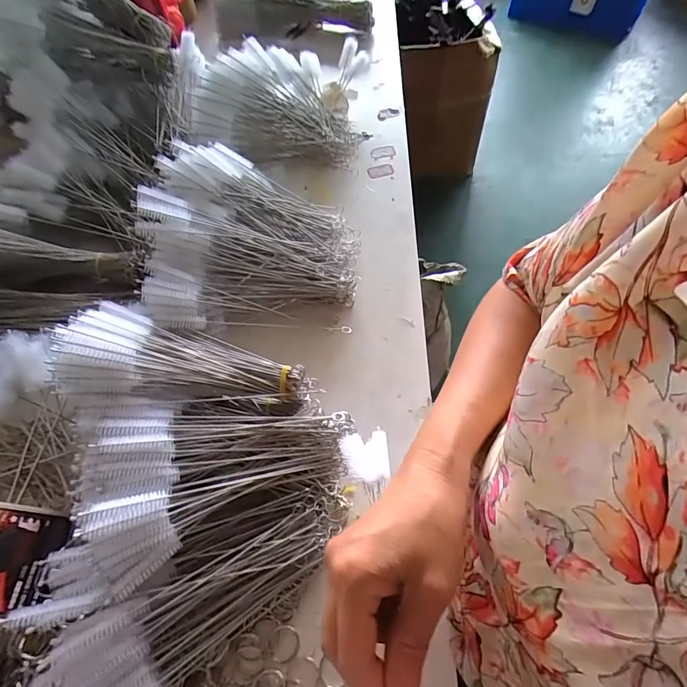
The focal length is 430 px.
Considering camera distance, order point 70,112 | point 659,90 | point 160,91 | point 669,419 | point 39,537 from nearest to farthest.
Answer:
1. point 669,419
2. point 39,537
3. point 70,112
4. point 160,91
5. point 659,90

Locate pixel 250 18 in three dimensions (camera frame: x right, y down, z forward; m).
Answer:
(-0.180, -0.627, 0.822)

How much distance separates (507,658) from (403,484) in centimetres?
13.7

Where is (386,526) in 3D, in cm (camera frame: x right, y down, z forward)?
(2.3, 9.7, 22.6)

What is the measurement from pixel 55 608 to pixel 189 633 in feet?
0.309

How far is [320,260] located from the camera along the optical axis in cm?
48.4

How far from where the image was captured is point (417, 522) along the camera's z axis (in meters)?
0.225

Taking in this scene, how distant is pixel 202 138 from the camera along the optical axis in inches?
22.58

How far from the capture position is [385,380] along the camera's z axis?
45.1 cm

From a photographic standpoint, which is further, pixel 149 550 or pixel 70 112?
pixel 70 112

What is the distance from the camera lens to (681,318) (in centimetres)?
17.3

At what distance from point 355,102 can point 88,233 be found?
422 millimetres

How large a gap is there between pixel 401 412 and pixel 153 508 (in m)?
0.236

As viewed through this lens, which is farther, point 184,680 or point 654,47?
point 654,47

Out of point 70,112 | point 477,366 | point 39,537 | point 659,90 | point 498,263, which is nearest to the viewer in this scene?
point 477,366

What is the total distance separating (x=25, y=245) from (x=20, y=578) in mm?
328

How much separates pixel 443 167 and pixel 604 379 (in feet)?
4.578

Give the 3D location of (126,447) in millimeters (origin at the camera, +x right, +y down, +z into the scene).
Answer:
(-164, 79, 321)

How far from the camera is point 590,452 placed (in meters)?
0.194

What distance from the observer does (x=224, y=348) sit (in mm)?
407

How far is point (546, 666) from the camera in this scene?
0.676ft

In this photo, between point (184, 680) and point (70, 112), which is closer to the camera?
point (184, 680)

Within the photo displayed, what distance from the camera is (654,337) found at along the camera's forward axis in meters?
0.180
